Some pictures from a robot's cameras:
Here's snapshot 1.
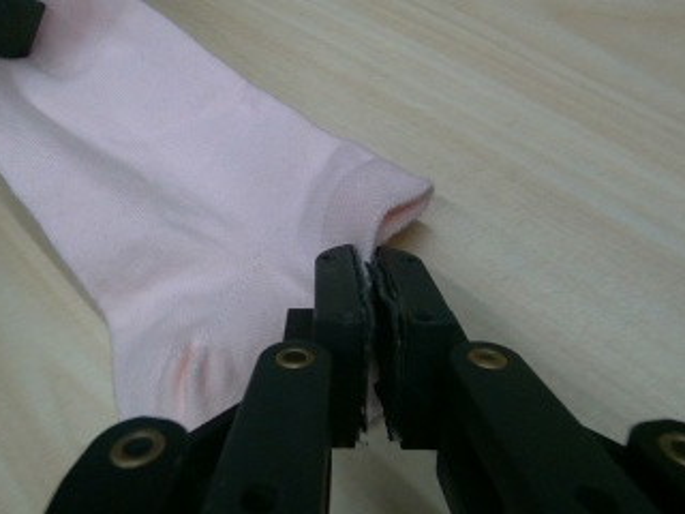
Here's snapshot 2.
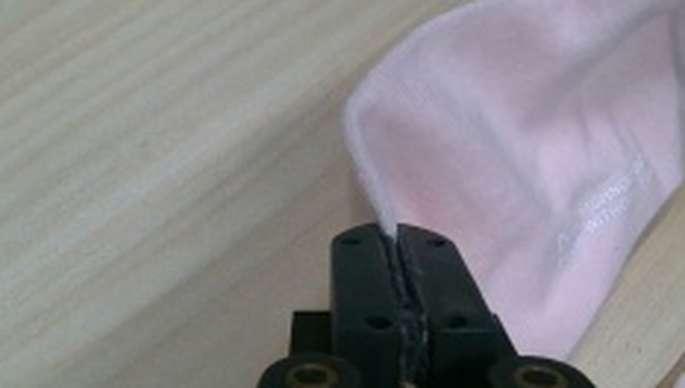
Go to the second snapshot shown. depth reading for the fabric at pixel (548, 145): 0.162 m.
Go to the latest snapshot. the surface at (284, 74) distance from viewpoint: 0.177 m.
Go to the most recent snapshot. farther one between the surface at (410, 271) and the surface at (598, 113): The surface at (598, 113).
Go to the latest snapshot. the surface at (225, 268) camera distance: 0.153 m.
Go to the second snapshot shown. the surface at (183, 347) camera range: 0.143 m.
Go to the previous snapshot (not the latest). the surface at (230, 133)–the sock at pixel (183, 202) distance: 0.026 m.
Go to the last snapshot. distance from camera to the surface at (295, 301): 0.153 m.
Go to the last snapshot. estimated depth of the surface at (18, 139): 0.155 m.
